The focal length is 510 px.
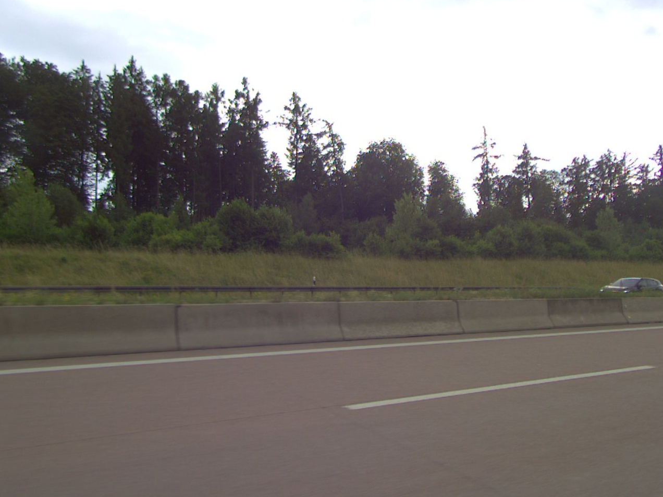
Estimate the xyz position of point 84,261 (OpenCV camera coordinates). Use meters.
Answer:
(-14.97, 0.76, 31.01)

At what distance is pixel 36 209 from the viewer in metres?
33.6

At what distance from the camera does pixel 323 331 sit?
35.2ft

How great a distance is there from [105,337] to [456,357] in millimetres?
5963

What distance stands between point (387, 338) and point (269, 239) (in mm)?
32149

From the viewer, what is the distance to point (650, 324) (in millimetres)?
14752

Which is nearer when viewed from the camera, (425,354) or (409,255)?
(425,354)

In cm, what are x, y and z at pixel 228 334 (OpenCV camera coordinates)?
(-197, 158, 968)

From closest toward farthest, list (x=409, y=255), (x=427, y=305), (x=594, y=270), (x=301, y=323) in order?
(x=301, y=323) → (x=427, y=305) → (x=409, y=255) → (x=594, y=270)

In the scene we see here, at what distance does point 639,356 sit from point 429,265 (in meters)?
36.1

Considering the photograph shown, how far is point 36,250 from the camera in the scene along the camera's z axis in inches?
1225

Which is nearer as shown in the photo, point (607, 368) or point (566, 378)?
point (566, 378)

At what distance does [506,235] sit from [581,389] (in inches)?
2011

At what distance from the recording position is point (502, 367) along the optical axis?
783 cm

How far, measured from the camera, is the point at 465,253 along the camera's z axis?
50.4 meters

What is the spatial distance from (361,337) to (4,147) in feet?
265

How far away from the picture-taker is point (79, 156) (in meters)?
76.8

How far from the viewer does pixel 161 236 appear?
1465 inches

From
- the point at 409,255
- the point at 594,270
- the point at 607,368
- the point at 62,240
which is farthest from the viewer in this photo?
the point at 594,270

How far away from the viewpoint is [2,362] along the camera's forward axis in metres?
7.42

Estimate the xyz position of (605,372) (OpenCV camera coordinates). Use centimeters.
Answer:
(409, 178, 761)

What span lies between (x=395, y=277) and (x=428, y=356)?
31078 millimetres
